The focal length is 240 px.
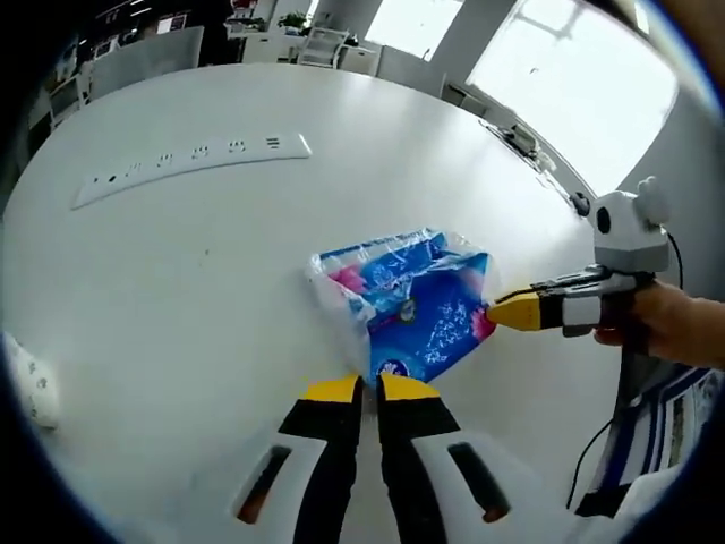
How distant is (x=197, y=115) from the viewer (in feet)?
0.719

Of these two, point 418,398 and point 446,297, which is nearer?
point 418,398

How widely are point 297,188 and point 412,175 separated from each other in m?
0.156

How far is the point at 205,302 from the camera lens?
0.120 metres

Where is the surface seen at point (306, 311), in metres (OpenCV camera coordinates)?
(-0.039, 0.026, 0.143)

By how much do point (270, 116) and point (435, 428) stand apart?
1.207 feet

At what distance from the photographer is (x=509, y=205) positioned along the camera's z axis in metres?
0.373

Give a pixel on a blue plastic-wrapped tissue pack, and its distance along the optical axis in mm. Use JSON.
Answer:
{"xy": [418, 304], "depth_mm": 154}

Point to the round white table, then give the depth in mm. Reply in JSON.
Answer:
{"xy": [193, 283], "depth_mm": 122}

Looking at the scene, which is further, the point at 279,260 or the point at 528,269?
the point at 528,269

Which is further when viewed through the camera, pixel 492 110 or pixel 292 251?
pixel 492 110

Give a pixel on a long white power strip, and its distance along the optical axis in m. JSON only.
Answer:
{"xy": [187, 167], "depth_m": 0.166}

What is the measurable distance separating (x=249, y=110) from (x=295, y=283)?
11.43 inches

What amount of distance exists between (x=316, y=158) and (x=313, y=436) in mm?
248

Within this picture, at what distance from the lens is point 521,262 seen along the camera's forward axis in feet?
0.910

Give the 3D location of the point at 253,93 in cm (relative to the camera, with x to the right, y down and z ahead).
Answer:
(-20.4, -30.8, 29.9)

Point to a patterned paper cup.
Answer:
(28, 383)

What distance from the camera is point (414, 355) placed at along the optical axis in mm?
136

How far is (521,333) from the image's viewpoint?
20.3cm

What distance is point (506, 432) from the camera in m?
0.136

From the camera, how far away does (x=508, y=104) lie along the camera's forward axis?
1.568 meters
